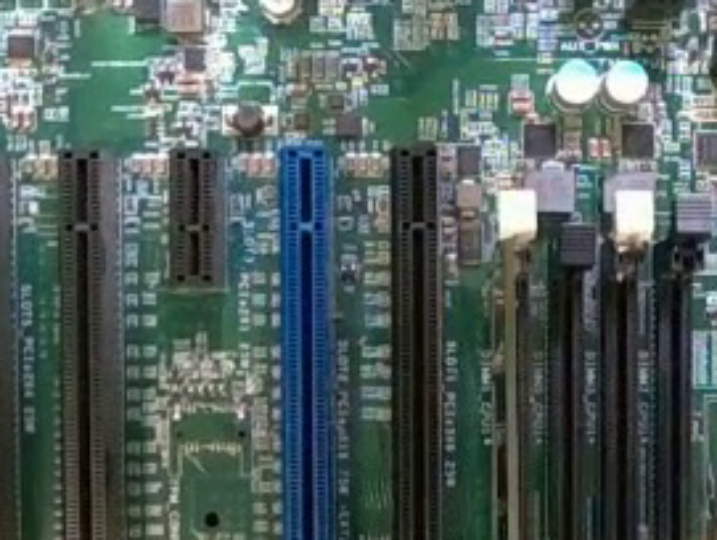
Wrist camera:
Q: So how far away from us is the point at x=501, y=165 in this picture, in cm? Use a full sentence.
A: The camera sees the point at x=501, y=165 at a depth of 20.4 cm.
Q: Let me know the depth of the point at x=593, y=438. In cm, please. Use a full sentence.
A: From where the picture was taken, the point at x=593, y=438 is about 19.7 cm away.
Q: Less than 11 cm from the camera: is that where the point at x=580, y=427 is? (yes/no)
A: no
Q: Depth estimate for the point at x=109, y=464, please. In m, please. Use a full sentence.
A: The camera sees the point at x=109, y=464 at a depth of 0.200 m.
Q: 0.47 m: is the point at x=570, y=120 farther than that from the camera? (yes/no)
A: no
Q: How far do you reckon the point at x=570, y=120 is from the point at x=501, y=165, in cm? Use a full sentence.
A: As the crow flies, the point at x=570, y=120 to the point at x=501, y=165 is 1.6 cm.
